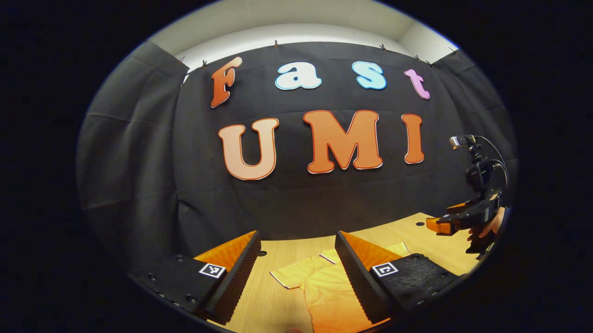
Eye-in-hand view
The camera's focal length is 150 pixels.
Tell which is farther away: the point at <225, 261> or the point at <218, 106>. point at <218, 106>
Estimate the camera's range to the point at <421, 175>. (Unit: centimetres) 65.8
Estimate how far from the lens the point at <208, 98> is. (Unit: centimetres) 67.6
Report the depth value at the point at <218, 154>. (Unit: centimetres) 68.6
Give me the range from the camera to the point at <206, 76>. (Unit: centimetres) 66.9
